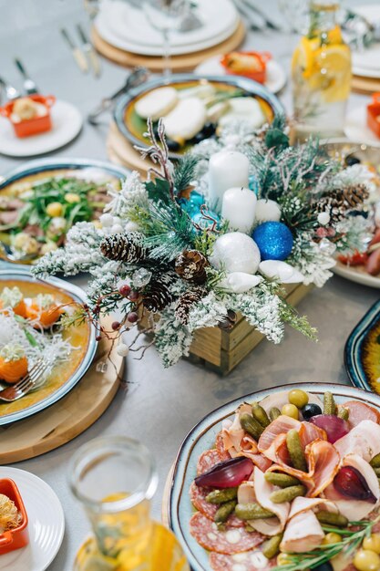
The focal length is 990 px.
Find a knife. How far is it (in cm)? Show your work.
Location: (89, 51)
Edges: (77, 24), (98, 76)
Size in pixels = √((98 - 77)² + (76 - 24)²) = 56 px
Real size ≈ 11.6 cm
Depth = focal length · real size / size in pixels = 990 · 11.6 / 56 = 205.1 cm
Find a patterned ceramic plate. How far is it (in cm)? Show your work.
Location: (183, 83)
Edges: (114, 114), (272, 94)
Size in pixels = √((272 - 114)² + (114 - 94)²) = 159 px
Real size ≈ 29.4 cm
Depth = focal length · real size / size in pixels = 990 · 29.4 / 159 = 183.1 cm
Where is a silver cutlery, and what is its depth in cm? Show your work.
Location: (112, 99)
Edges: (88, 121), (146, 68)
Size in pixels = √((146 - 88)² + (121 - 68)²) = 79 px
Real size ≈ 15.3 cm
Depth = focal length · real size / size in pixels = 990 · 15.3 / 79 = 191.7 cm
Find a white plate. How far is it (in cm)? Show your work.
Location: (271, 78)
Edges: (198, 66), (285, 77)
Size in pixels = √((285 - 198)² + (77 - 66)²) = 88 px
Real size ≈ 17.6 cm
Depth = focal length · real size / size in pixels = 990 · 17.6 / 88 = 198.0 cm
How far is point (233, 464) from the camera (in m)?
1.238
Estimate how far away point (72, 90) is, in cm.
202.2
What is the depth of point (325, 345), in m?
1.473
